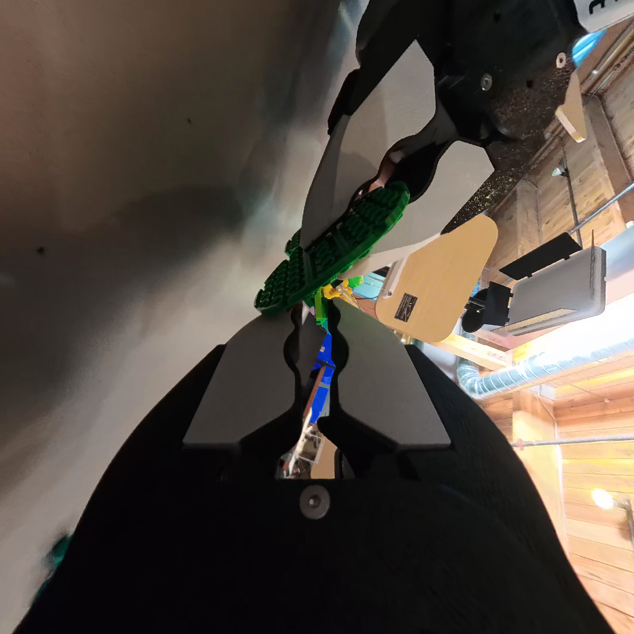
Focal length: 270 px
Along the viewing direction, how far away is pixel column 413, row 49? 106 mm
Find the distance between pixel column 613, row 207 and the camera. 2943 mm
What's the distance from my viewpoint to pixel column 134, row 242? 76 mm
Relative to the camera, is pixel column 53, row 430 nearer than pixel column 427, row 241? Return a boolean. true
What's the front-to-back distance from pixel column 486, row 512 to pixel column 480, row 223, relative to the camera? 610 mm
